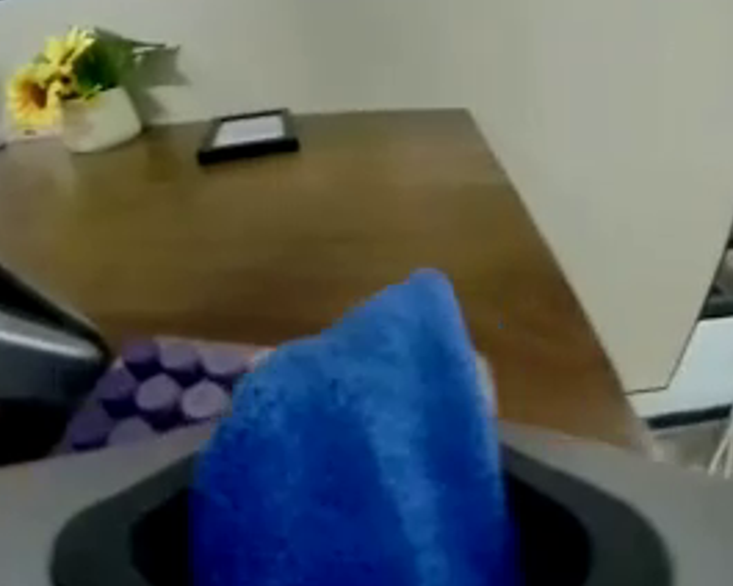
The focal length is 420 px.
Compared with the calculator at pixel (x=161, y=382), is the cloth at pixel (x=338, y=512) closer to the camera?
yep
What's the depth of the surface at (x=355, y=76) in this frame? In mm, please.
approximately 527 mm
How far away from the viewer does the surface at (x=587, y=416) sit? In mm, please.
approximately 163 mm
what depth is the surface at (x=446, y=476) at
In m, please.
approximately 0.081 m
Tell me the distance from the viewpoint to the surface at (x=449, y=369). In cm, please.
approximately 9.3 cm
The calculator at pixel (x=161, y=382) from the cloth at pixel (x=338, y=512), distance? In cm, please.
approximately 10.8 cm
